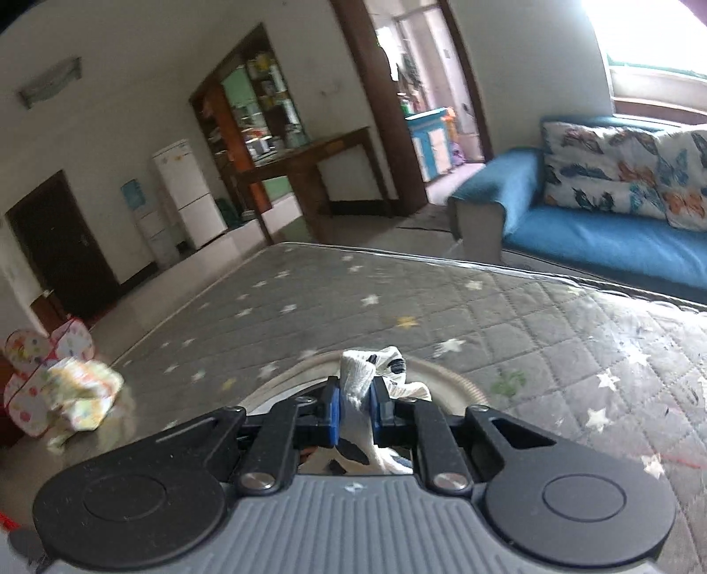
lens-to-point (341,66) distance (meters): 2.16
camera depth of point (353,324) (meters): 0.46
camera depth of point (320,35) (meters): 2.05
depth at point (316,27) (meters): 2.01
